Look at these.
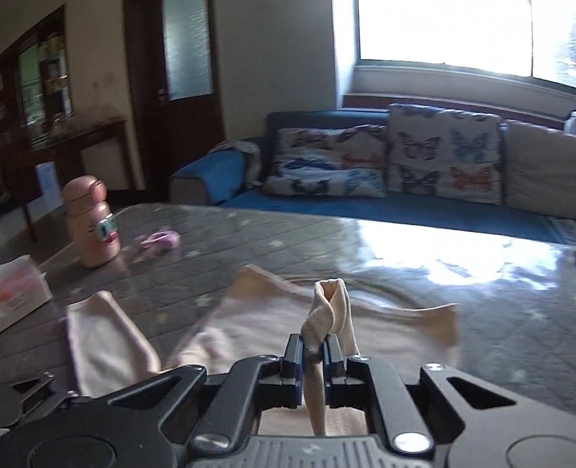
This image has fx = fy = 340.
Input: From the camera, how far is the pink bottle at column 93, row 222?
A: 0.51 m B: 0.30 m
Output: A
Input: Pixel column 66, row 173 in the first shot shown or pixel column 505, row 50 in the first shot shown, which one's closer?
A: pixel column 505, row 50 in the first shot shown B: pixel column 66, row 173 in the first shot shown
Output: A
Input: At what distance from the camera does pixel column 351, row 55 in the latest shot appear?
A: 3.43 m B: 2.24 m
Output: B
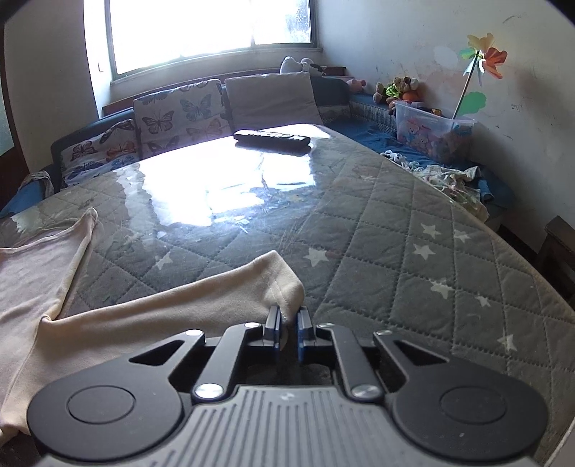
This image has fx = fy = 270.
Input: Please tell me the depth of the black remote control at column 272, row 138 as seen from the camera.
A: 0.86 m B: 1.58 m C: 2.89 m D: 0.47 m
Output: D
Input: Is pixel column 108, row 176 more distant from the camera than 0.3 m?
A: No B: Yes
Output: B
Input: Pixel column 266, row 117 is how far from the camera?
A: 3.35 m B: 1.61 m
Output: B
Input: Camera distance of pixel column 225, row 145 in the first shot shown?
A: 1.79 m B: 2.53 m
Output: A
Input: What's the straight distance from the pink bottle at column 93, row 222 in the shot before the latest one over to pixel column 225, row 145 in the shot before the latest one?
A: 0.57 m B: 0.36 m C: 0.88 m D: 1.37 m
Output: D
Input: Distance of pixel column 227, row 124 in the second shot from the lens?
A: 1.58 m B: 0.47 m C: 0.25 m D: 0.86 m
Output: A
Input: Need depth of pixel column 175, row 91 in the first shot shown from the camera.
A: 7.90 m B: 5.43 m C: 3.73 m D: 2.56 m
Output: D
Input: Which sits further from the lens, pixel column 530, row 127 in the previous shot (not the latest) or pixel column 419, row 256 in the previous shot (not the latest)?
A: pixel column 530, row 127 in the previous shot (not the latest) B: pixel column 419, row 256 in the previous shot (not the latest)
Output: A
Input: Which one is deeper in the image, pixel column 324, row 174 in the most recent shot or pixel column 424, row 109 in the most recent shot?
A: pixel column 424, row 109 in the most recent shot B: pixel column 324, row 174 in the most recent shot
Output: A
